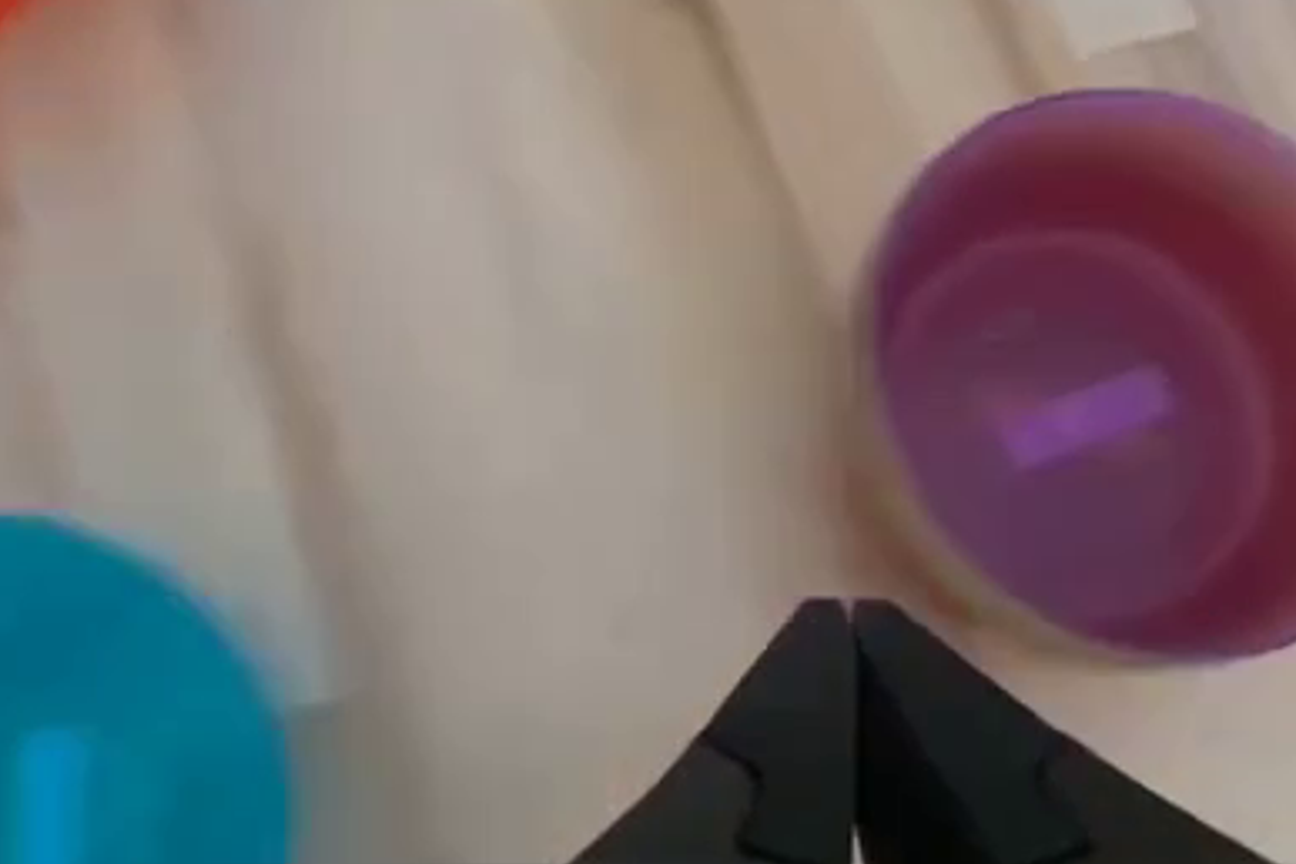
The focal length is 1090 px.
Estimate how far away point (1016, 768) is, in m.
0.071
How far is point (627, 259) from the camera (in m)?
0.283
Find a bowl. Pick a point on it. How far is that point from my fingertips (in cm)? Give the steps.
Where the fingertips would meet: pixel (864, 641), depth ≈ 10.9 cm
Bowl: pixel (1150, 386), depth ≈ 26.6 cm
Forward = object depth − fingertip depth = 26.6 − 10.9 = 15.7 cm
Right of the fingertips ≈ 8.6 cm
Down from the fingertips ≈ -3.6 cm
Total distance = √(forward² + right² + down²) = √(15.7² + 8.6² + (-3.6)²) = 18.3 cm
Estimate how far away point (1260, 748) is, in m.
0.266
